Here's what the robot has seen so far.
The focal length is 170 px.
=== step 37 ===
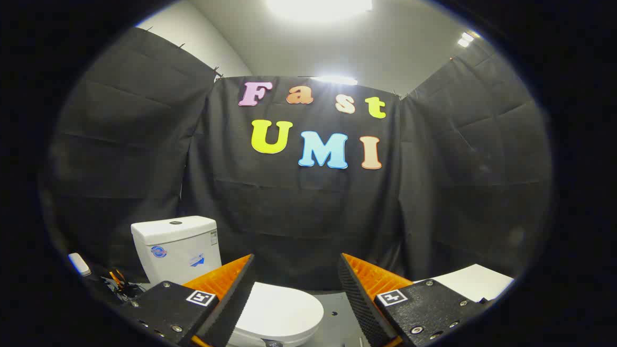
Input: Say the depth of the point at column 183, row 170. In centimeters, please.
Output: 110.0
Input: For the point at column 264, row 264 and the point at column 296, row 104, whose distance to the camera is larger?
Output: point at column 296, row 104
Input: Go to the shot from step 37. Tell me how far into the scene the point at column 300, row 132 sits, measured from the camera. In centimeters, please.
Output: 130.0
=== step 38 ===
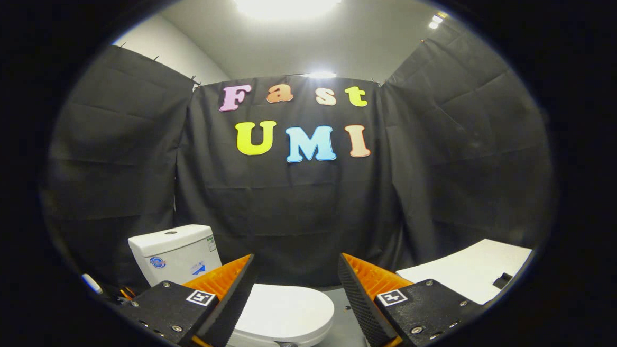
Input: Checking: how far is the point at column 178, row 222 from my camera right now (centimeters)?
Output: 100.8
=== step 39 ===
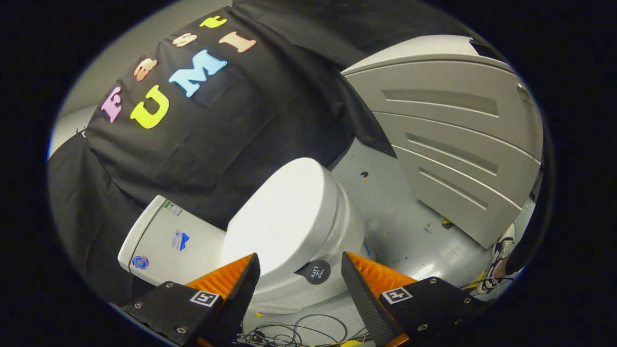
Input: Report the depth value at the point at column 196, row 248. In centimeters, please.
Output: 40.7
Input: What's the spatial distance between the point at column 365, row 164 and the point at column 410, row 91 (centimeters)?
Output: 82.3
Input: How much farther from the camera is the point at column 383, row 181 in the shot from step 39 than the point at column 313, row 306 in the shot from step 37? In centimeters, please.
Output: 36.3
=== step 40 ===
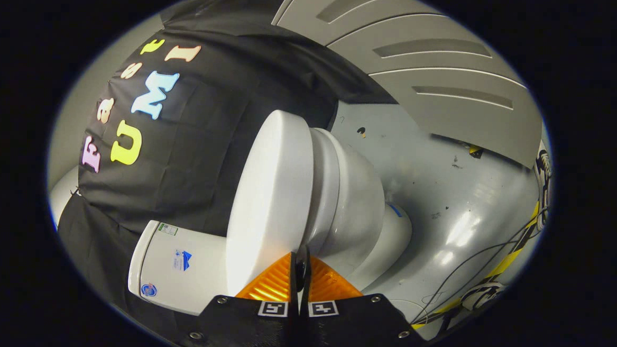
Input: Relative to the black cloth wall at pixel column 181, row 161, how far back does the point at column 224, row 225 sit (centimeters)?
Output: 20.9
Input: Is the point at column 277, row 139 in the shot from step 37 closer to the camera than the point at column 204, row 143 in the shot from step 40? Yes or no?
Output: no
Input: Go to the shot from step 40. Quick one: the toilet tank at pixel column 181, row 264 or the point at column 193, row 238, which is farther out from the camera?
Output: point at column 193, row 238
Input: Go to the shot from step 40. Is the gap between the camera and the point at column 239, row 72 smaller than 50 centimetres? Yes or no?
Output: no
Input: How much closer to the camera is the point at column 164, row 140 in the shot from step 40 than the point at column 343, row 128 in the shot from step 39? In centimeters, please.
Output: 50.3
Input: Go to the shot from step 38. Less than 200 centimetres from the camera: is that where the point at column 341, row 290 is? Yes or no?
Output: yes
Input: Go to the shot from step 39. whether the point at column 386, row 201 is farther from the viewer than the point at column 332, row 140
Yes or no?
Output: no
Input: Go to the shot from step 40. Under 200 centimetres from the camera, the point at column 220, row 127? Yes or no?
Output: yes
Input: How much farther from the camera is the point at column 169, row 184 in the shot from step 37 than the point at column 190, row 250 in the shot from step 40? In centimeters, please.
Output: 59.6
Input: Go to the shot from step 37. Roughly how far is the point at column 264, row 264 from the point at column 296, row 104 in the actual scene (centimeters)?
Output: 152.4
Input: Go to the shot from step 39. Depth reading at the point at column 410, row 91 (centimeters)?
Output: 20.2
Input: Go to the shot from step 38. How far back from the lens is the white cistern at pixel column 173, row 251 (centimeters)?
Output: 36.2
